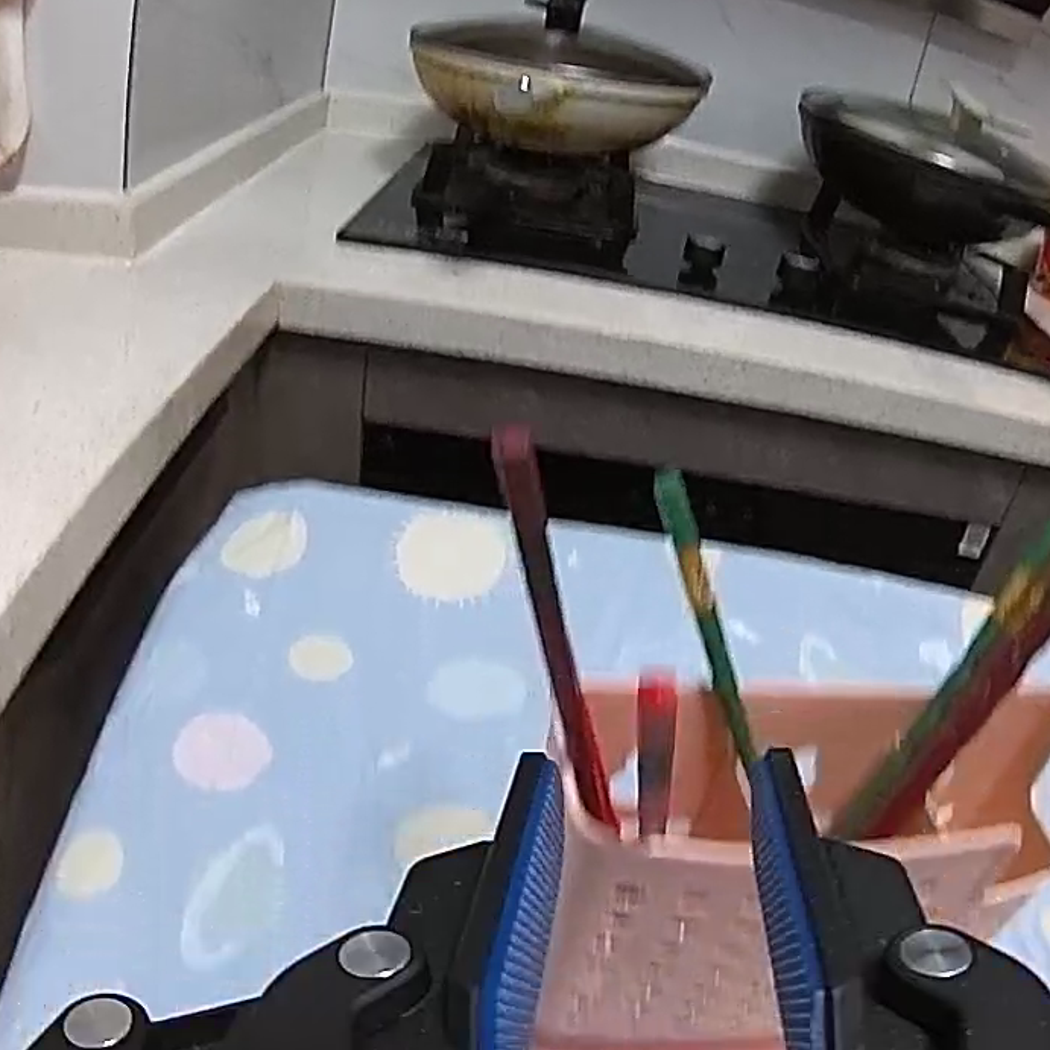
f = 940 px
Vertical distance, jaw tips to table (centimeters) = 23.1
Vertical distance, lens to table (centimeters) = 33.1
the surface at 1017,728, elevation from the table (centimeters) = 12.4
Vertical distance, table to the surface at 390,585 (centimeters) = 0.0
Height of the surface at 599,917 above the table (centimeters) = 10.3
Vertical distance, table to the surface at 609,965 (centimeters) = 7.4
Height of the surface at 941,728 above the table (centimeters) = 13.8
